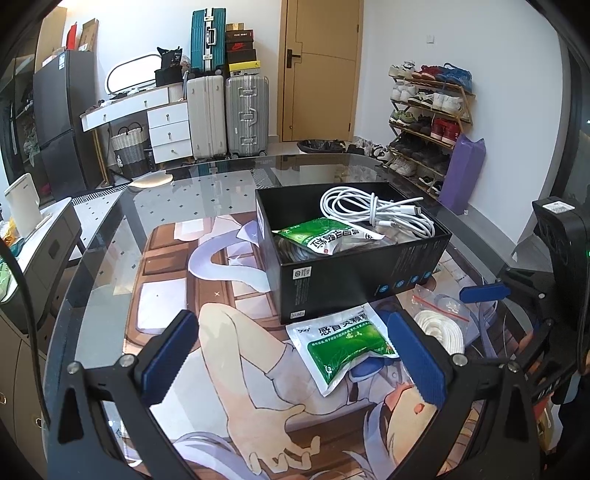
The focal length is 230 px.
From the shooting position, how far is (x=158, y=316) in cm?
18.5

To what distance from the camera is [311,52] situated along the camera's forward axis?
1702 millimetres

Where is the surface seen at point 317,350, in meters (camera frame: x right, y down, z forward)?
(0.018, 0.082, 0.163)

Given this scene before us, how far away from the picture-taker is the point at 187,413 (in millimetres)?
120

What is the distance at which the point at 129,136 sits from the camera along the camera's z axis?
1341 mm

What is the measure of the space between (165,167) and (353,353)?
2.037 meters

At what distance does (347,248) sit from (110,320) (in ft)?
0.818

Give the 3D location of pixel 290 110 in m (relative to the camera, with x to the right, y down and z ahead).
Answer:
(-0.035, -1.420, 2.098)

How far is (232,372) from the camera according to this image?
153 millimetres

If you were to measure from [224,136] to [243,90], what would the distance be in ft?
1.354

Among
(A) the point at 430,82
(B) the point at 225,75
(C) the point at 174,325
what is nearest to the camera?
(C) the point at 174,325

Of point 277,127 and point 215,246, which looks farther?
point 277,127

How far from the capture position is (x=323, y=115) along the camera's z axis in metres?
2.228

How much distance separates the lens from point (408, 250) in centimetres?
17.8

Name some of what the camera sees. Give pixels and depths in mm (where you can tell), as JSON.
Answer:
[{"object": "anime print mat", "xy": [229, 332], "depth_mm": 182}, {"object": "black box", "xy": [353, 273], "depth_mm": 172}, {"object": "shoe rack", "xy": [427, 114], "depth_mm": 1304}, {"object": "white cable", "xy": [372, 210]}, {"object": "green-and-white sachet", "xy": [325, 236], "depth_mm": 174}, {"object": "white drawer desk", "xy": [162, 122], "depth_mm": 1378}]

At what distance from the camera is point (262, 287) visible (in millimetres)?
224

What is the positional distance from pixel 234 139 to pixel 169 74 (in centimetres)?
83.0

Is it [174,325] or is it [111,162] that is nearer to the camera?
[174,325]
